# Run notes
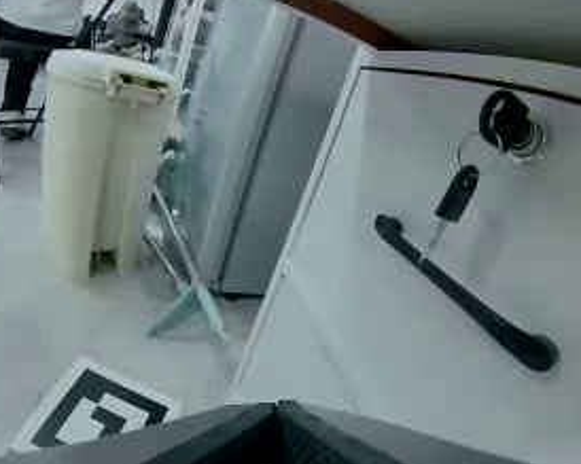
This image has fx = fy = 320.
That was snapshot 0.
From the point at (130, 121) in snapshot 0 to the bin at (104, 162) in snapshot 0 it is eight centimetres.
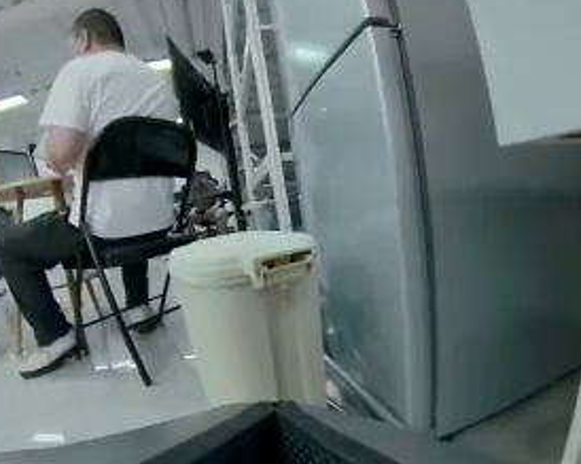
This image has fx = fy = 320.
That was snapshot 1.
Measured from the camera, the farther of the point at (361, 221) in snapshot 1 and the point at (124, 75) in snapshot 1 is the point at (124, 75) in snapshot 1.
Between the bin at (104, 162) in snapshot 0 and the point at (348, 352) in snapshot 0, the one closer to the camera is the point at (348, 352) in snapshot 0.
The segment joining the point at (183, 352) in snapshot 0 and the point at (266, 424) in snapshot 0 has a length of forty-five centimetres.
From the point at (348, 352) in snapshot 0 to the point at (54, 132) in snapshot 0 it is fifty-five centimetres.
